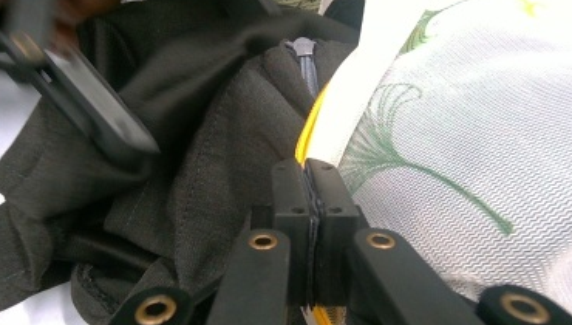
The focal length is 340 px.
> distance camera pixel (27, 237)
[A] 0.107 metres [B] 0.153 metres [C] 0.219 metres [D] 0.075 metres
B
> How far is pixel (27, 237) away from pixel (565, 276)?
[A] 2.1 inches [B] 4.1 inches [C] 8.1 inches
C
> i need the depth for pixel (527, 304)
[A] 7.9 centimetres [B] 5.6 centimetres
B
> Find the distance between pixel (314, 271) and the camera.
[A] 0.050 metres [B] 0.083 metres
B
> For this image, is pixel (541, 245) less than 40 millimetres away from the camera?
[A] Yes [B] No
B
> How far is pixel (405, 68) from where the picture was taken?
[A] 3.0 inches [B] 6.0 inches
B
